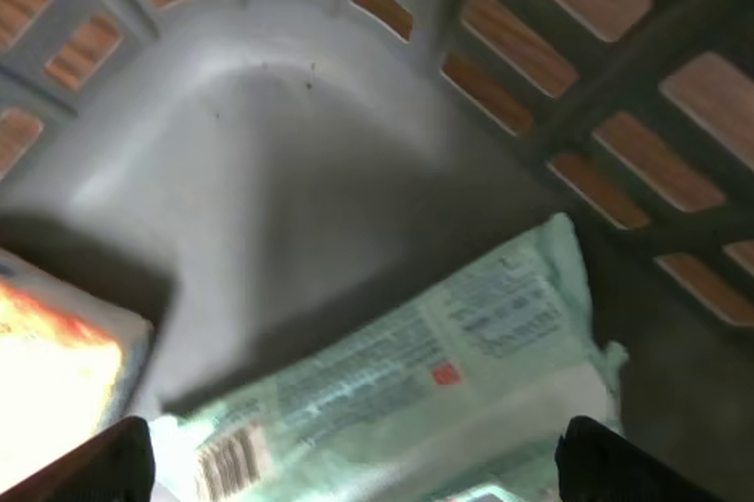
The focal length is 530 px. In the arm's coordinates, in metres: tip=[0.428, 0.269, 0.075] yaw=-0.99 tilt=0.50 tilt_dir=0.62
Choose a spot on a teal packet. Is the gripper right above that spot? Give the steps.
Teal packet: at (324, 452)
Spot straight below the gripper: (348, 418)
Offset right in the image ≈ -0.005 m
Offset up in the image ≈ -0.008 m
Image right, in the arm's axes = (cos(yaw), sin(yaw)) = (cos(-0.99), sin(-0.99)) = (0.549, -0.836)
Image up, in the arm's axes = (-sin(yaw), cos(yaw)) = (0.836, 0.549)
Move = offset right × image right + offset up × image up = -0.005 × (0.549, -0.836) + (-0.008) × (0.836, 0.549) = (-0.009, 0.000) m
New position = tip + move = (0.428, 0.269) + (-0.009, 0.000) = (0.419, 0.269) m
Distance to move = √((-0.009)² + 0.000²) = 0.009 m
Lined up (within 0.02 m)? 0.009 < 0.02, so yes
